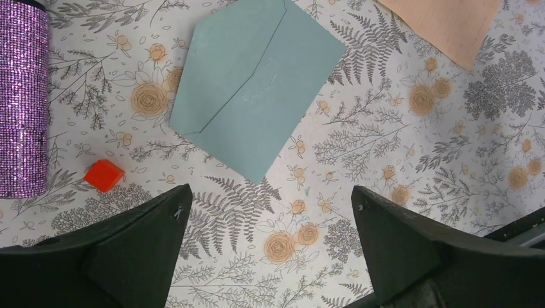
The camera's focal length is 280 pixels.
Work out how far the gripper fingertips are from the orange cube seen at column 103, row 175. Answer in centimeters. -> Around 22.1 cm, I'd say.
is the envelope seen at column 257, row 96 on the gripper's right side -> no
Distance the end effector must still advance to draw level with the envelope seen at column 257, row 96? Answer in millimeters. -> The envelope seen at column 257, row 96 is 196 mm ahead.
